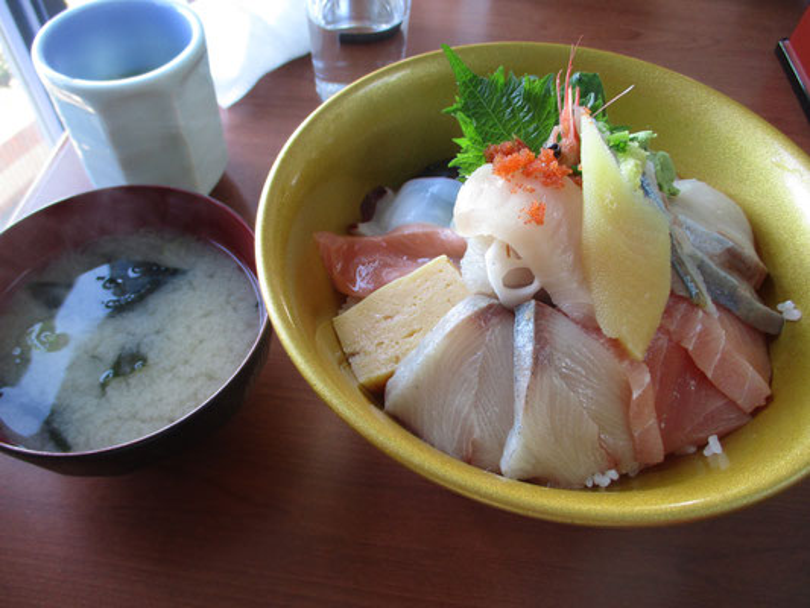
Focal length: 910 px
1. How long is the seaweed in soup @ (132, 281) physically in cm? Digits only.
3.4
2. How much jaw opening does the raw fish slice @ (566, 403) require in cm? Digits only.
4.1
3. What is the length of the orange fish roe @ (526, 163) at its widest or tallest, whichever is longer in cm? Digits only.
3.1
